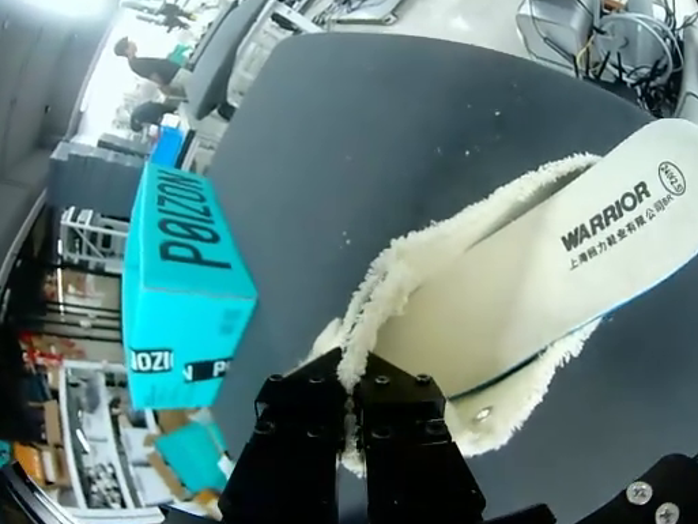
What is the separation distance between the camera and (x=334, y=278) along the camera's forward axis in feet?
0.898

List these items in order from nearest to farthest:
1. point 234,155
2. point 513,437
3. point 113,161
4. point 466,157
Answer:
1. point 513,437
2. point 466,157
3. point 234,155
4. point 113,161

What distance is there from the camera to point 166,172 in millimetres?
487

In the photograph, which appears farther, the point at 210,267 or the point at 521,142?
the point at 210,267

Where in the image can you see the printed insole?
(587, 242)

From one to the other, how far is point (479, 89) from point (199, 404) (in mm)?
604

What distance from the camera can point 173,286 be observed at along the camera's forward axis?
0.906 feet

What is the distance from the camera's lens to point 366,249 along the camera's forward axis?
25.1 cm

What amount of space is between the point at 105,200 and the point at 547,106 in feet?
6.405

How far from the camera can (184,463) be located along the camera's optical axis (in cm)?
113.5

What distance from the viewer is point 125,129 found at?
3.439 metres

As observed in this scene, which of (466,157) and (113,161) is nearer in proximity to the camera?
(466,157)

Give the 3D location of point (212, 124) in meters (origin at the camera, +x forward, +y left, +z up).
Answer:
(1.092, 0.620, 0.618)

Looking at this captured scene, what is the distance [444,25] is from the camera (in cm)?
100.4

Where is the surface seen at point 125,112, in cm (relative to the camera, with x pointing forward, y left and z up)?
(328.1, 382.5, 250.0)

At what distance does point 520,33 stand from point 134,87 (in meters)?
5.322

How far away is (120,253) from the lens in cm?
297.5

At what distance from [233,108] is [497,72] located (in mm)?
1179
